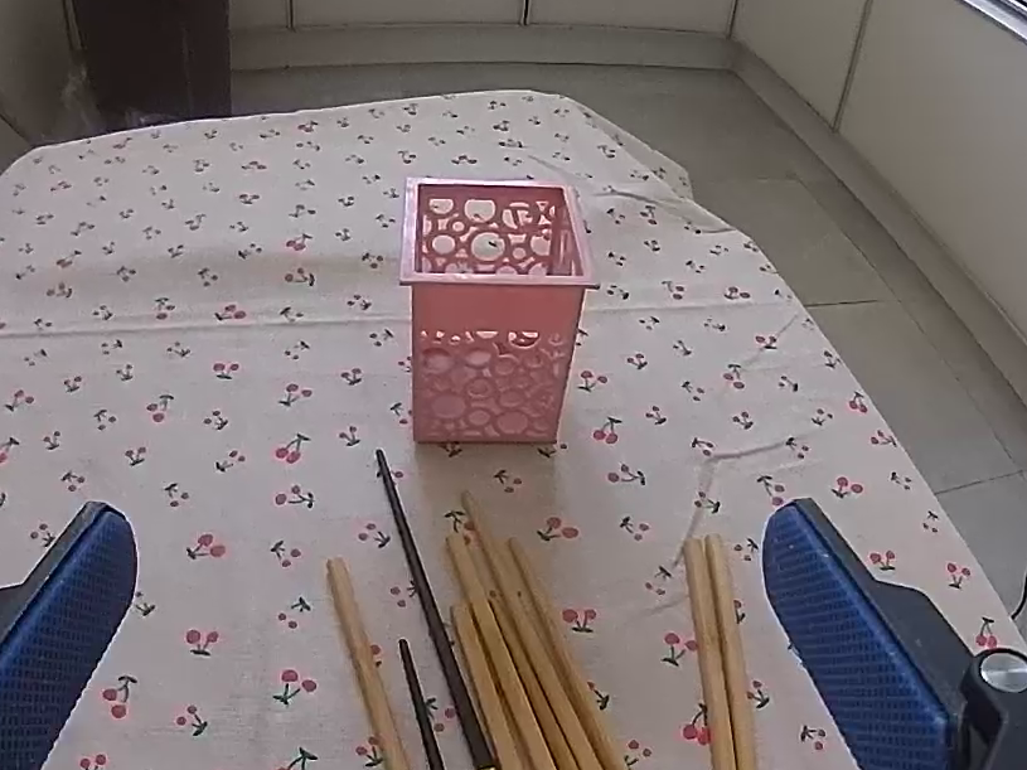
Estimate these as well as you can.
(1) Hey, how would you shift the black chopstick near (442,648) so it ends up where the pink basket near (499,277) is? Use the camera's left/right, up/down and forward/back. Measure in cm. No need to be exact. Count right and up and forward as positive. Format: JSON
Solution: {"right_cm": 2, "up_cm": 14, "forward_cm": 2}
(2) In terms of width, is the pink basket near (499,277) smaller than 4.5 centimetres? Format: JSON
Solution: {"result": false}
